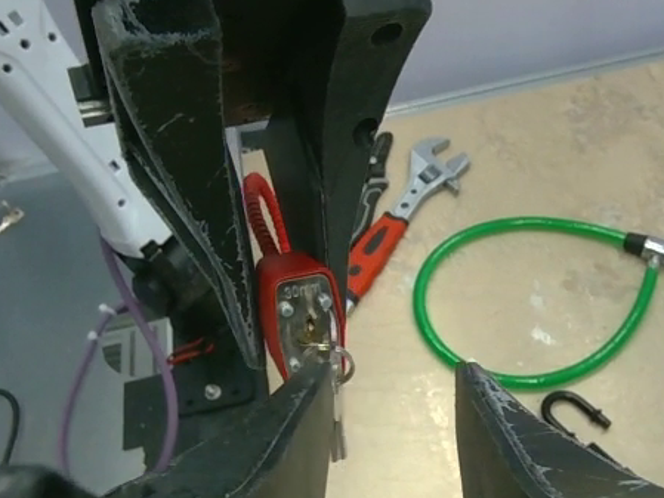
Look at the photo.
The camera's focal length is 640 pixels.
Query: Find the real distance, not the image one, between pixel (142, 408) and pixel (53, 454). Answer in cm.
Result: 8.0 centimeters
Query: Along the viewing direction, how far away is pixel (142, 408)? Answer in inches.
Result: 22.8 inches
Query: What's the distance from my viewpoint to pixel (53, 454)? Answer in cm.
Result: 56.8 centimeters
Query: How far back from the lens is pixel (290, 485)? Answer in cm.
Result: 8.9 centimeters
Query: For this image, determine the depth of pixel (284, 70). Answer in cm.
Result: 17.4 centimeters
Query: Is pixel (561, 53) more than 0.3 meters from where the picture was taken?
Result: yes
